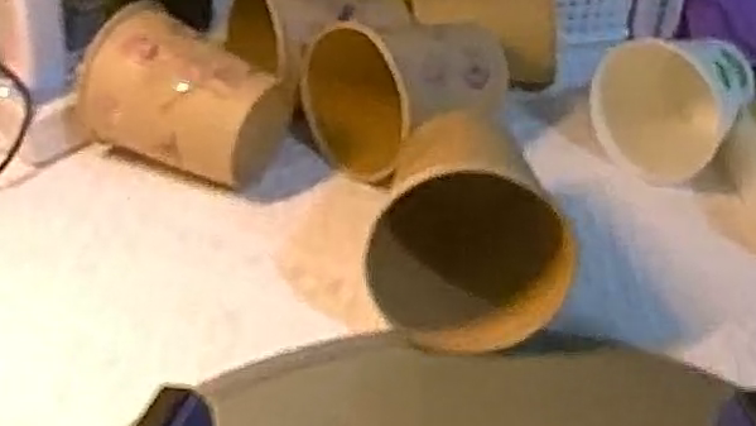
[request] Drag the brown paper cup at x=163, y=92 horizontally toward the nearest side edge of the frame. Which of its sides is at the back, right or left?
[reply] right
[request] Right or left: which direction should I push the brown paper cup at x=163, y=92 to widen its gap from the photo's centre line?
[reply] left
